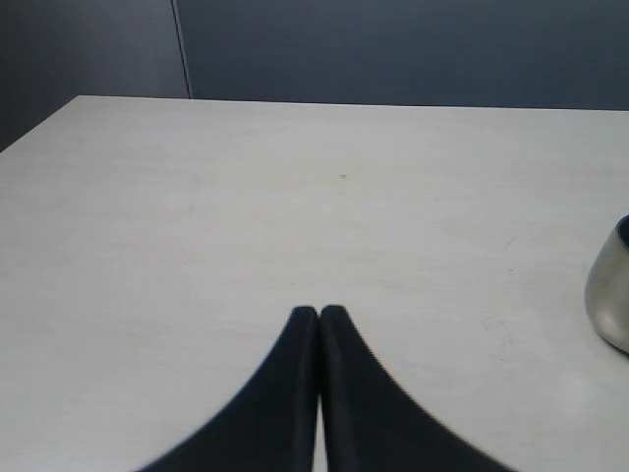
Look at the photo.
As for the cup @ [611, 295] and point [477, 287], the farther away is point [477, 287].
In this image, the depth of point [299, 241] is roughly 44.5 cm.
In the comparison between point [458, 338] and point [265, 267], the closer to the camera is point [458, 338].
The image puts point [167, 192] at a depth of 51.8 cm.
